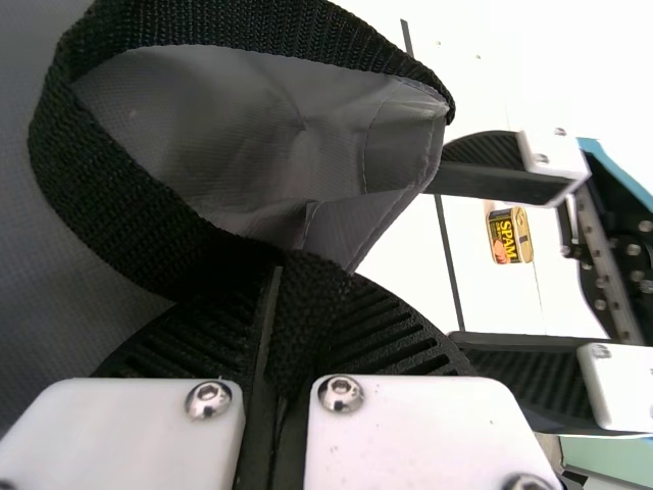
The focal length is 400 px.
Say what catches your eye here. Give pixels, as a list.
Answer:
- black bag handle (122, 168)

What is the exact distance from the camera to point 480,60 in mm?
747

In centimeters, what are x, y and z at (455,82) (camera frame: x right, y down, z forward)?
(22.0, -26.7, 67.5)

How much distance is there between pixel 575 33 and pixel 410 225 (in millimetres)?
503

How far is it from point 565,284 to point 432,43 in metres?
0.512

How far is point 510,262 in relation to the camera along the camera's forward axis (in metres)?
0.668

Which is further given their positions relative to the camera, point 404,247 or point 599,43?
point 599,43

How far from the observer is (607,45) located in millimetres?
669

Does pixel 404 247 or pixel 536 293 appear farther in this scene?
pixel 536 293

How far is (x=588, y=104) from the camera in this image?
699mm

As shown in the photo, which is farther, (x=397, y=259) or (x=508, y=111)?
(x=508, y=111)

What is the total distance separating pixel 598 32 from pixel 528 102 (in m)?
0.149

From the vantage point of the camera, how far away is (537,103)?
759 mm

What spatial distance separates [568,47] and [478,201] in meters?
0.337

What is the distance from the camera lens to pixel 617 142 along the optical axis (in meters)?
0.673

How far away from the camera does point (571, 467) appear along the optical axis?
2.400 meters

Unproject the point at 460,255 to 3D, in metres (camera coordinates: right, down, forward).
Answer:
(0.207, 0.026, 0.615)

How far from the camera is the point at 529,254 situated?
0.672 metres
